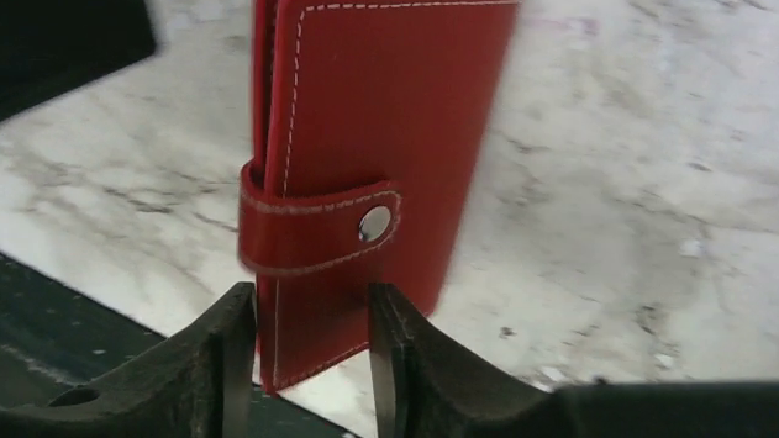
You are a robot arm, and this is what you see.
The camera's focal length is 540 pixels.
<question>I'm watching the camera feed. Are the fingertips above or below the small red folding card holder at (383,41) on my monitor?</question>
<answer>below</answer>
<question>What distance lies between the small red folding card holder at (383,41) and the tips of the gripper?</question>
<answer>roughly 2.8 inches</answer>
